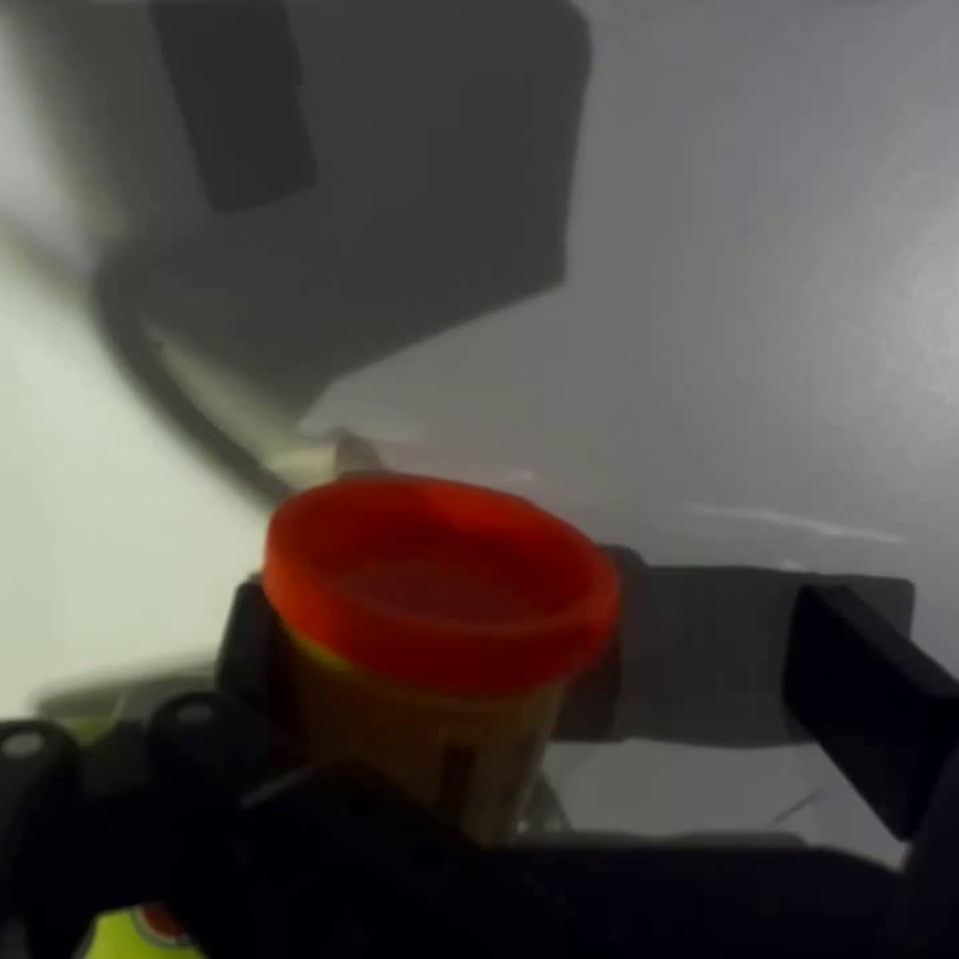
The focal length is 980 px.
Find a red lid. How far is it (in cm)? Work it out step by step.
Location: (440, 588)
Edges: (265, 547), (613, 623)
Size in pixels = sqrt((613 - 265)^2 + (623 - 547)^2) = 356 px
Real size: about 5.0 cm
Depth = focal length * real size / size in pixels = 980 * 5.0 / 356 = 13.8 cm
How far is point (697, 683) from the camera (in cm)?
16.9
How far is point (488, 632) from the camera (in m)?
0.130
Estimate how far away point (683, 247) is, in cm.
15.2
